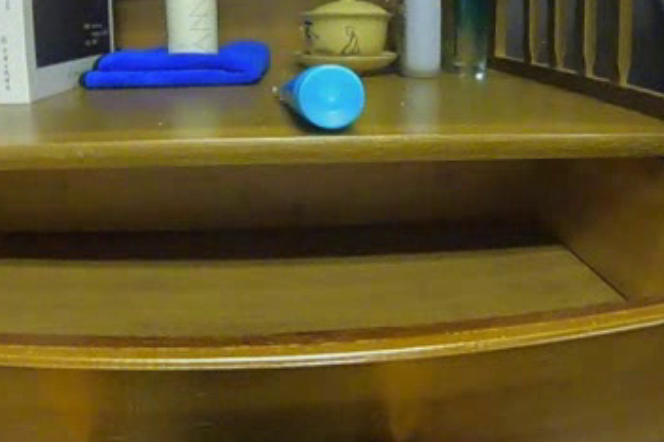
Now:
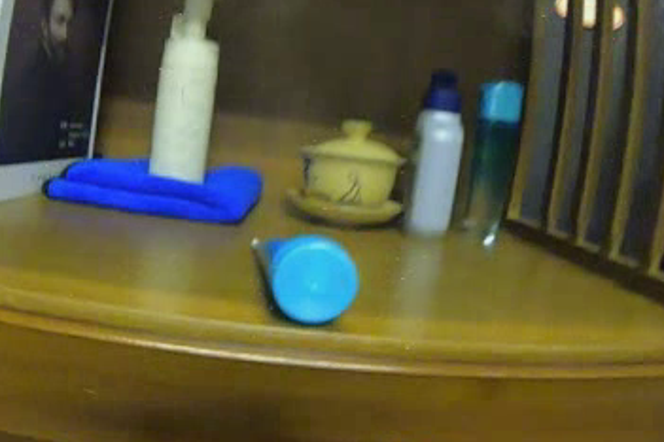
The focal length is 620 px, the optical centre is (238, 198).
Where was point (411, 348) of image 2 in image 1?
[419, 142]
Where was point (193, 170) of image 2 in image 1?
[209, 45]
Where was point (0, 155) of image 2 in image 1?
[41, 58]
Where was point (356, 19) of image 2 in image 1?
out of view
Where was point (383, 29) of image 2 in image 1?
out of view
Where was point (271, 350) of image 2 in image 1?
[298, 151]
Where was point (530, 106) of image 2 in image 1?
out of view
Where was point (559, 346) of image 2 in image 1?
[539, 136]
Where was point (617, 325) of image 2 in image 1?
[591, 125]
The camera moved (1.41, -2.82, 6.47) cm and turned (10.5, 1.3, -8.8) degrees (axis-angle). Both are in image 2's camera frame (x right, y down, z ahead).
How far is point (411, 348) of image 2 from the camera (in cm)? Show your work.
In image 1: (419, 142)
Lens distortion: too large to triangulate
Depth by eye: about 21.3 cm
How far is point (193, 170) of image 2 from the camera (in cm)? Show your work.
In image 1: (209, 45)
Lens distortion: too large to triangulate
Depth by eye: about 47.1 cm
